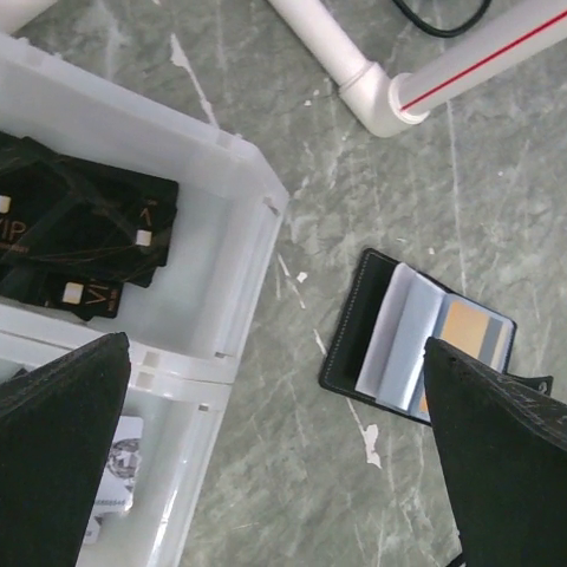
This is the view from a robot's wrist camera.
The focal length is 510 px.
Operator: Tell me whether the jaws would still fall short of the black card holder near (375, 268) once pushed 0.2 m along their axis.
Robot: no
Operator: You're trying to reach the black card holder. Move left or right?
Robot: right
